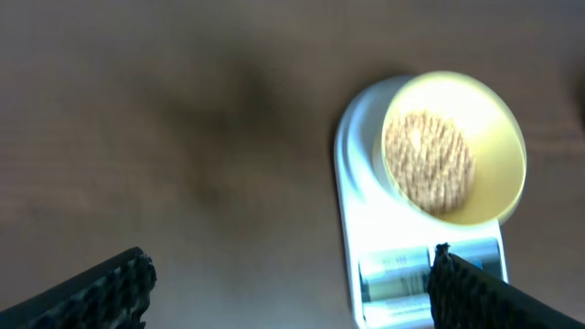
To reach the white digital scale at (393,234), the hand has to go right.
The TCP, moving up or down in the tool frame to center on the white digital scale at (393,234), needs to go 0.100 m down.
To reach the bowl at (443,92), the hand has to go right.
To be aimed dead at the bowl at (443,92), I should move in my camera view up.
